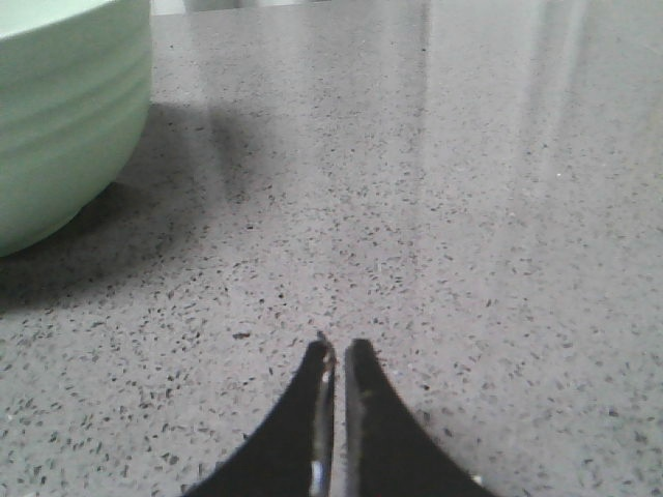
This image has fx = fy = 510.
The picture puts the green bowl at pixel 62,115 at a depth of 7 inches.
As the crow flies, pixel 80,342 to the green bowl at pixel 62,115 is 3 inches.
The distance from the camera to pixel 80,342 is 7 inches.
From the lens, pixel 70,368 is about 7 inches away.
The depth at pixel 605,106 is 12 inches.
Comparing pixel 231,478 with pixel 265,240, the object at greater depth is pixel 265,240.
